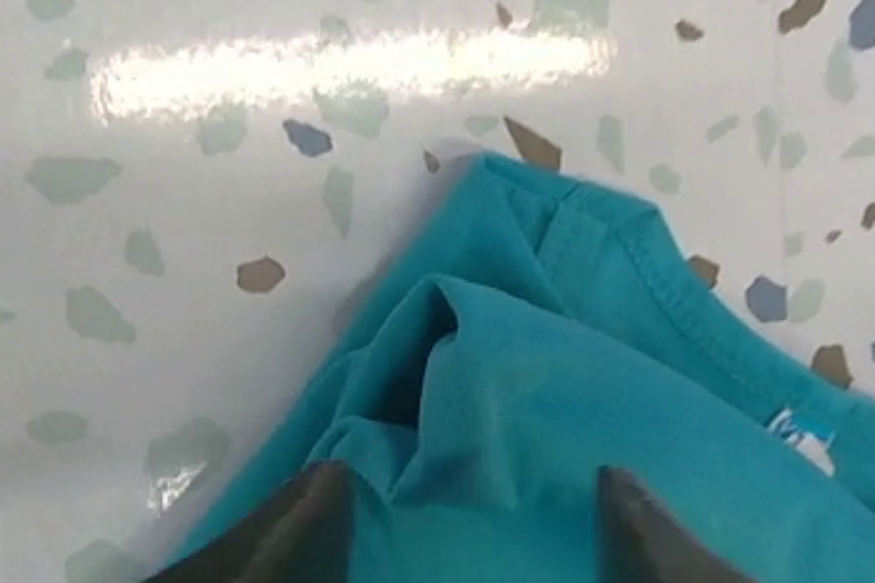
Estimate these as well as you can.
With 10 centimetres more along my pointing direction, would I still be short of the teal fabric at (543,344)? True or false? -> false
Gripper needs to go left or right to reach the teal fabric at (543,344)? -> right
